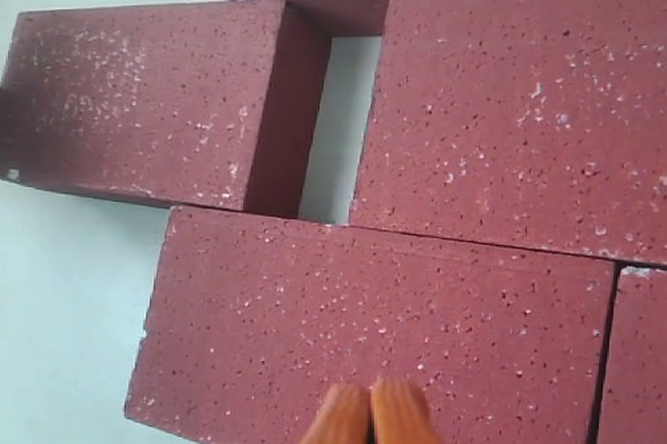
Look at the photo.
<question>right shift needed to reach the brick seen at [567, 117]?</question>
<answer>Yes</answer>
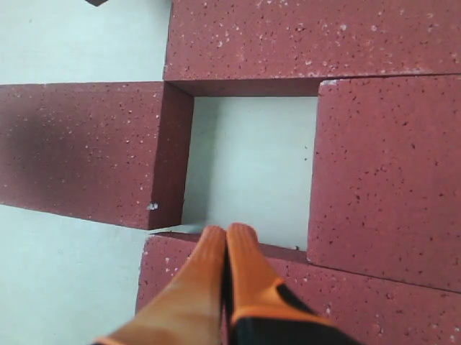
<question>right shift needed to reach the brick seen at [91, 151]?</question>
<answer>No</answer>
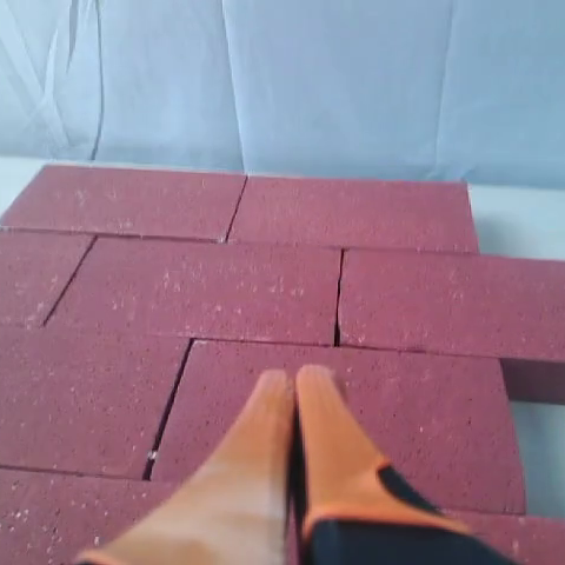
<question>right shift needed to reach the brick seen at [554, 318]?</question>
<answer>Yes</answer>
